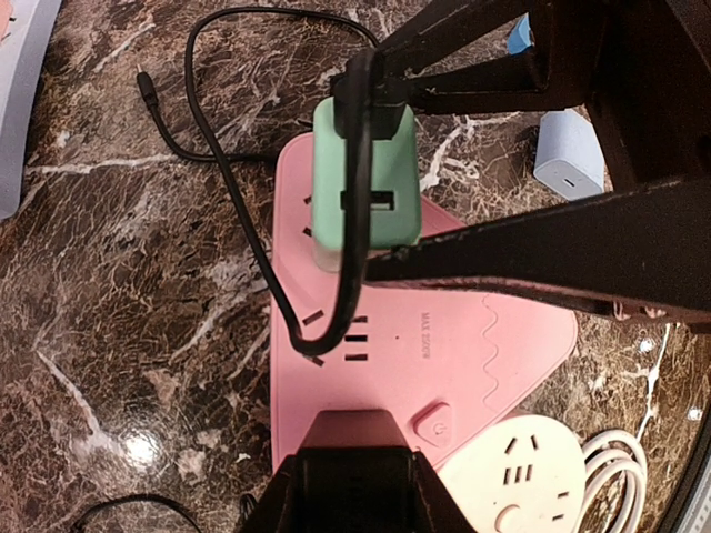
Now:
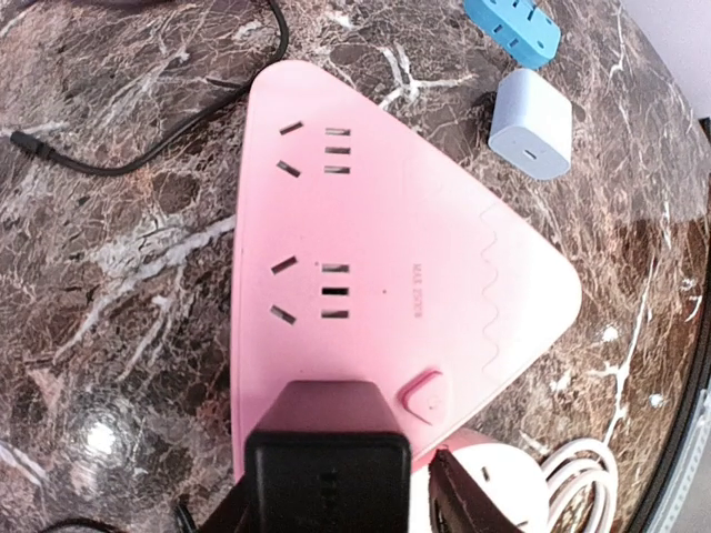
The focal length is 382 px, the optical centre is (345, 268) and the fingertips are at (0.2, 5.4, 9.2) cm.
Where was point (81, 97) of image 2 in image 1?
[186, 133]
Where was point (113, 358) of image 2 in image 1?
[226, 359]
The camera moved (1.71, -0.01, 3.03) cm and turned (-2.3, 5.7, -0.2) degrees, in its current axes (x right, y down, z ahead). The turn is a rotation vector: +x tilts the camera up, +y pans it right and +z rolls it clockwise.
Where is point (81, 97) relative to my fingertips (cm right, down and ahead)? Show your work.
Same point in image 1: (186, 133)
Lens distortion: too large to triangulate
Depth by eye ≈ 11.5 cm
Right of the camera ≈ -10.4 cm
Down from the camera ≈ -6.7 cm
Offset = (right, down, depth) - fingertips = (-10.4, -6.7, 11.5) - (0.2, 5.4, 9.2) = (-10.6, -12.1, 2.3) cm
Between the fingers? no
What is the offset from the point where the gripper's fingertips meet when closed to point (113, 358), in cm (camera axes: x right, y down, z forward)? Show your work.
Same point in image 1: (226, 359)
Lens distortion: too large to triangulate
Depth by eye ≈ 11.2 cm
Right of the camera ≈ -8.0 cm
Down from the camera ≈ 3.1 cm
Offset = (right, down, depth) - fingertips = (-8.0, 3.1, 11.2) - (0.2, 5.4, 9.2) = (-8.2, -2.3, 2.0) cm
Between the fingers? no
